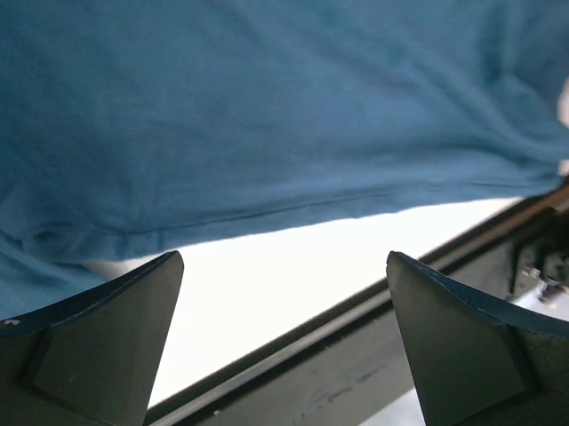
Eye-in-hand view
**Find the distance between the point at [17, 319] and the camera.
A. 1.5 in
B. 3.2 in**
B

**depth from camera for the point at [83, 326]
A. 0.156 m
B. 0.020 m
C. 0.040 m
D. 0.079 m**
D

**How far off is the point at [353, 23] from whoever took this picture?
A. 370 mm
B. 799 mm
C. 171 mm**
C

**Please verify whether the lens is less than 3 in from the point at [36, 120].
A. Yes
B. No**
B

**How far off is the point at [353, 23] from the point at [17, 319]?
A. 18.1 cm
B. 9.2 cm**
A

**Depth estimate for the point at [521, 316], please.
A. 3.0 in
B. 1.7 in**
A

